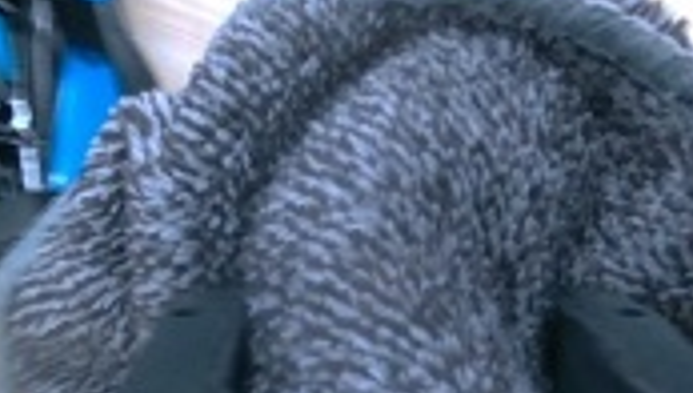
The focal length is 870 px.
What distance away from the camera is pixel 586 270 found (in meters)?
0.10

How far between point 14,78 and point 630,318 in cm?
11.4

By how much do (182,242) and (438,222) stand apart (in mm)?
28

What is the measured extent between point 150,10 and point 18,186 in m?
0.08

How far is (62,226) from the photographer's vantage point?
0.339 ft

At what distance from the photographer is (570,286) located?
0.10 meters

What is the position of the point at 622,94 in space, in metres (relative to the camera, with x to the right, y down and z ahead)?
(0.029, -0.011, 0.095)

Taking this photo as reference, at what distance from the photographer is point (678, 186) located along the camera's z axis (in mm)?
94

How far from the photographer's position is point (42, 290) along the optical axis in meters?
0.10

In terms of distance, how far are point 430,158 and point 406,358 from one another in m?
0.02

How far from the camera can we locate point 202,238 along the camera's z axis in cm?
9.5

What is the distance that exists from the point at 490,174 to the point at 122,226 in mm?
41

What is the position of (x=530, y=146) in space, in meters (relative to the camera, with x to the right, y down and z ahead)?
(0.019, -0.005, 0.093)

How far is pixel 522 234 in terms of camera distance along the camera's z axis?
9.2 cm

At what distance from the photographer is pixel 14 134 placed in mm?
147

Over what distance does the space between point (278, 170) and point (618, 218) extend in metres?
0.04

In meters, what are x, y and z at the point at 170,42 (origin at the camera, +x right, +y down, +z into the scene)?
(-0.039, -0.034, 0.198)

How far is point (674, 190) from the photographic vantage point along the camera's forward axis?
9.4 cm
